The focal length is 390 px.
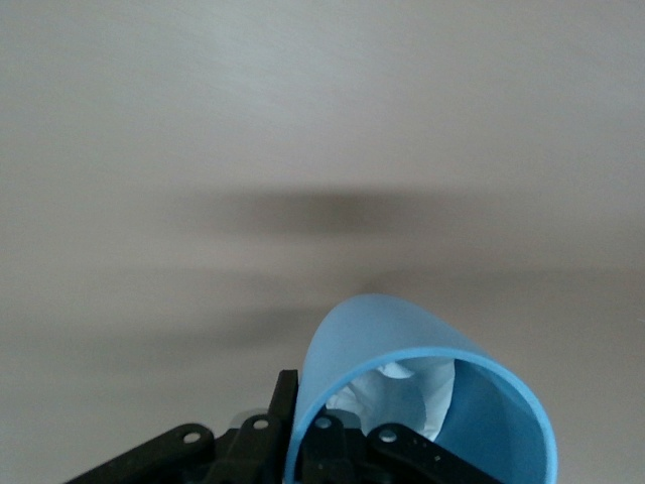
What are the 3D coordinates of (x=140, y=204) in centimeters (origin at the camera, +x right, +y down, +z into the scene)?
(-12.1, -2.8, 25.4)

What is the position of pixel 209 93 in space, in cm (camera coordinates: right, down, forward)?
(-7.1, -9.3, 23.6)

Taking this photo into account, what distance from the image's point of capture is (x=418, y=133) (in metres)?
0.249

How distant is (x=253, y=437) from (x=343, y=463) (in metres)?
0.031

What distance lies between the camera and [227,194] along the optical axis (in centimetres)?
25.5

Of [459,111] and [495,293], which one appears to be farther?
[495,293]

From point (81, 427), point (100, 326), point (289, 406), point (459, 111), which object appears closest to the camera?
point (289, 406)

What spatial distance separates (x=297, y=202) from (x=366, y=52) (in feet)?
0.329

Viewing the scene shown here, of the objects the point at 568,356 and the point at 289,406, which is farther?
the point at 568,356

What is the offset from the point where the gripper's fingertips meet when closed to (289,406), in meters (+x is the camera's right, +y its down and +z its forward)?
(-0.002, -0.007, -0.031)

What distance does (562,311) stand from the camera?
0.957 ft

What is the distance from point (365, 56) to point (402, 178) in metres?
0.078

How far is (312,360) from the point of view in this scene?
0.522 ft

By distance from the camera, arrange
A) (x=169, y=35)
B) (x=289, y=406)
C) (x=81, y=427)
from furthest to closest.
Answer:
(x=81, y=427), (x=169, y=35), (x=289, y=406)

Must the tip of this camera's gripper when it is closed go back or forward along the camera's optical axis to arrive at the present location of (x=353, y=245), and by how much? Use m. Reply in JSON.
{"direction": "forward", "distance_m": 0.105}

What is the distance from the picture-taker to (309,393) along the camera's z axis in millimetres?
125

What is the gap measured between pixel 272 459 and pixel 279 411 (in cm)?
2.4

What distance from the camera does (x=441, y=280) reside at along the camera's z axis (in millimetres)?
280

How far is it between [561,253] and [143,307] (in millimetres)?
301

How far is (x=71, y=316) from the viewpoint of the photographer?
27.5cm

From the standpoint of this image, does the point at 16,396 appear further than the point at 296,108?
Yes

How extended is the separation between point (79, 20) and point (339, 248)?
0.671 ft

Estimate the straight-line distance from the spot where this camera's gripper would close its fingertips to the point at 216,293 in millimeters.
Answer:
132

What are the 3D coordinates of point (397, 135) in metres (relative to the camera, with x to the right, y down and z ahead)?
(0.046, -0.071, 0.249)

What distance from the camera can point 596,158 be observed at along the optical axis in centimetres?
25.9

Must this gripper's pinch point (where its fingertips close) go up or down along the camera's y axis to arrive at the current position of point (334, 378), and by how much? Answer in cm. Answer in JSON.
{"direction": "up", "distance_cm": 2.0}

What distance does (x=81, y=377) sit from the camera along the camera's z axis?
29.0 cm
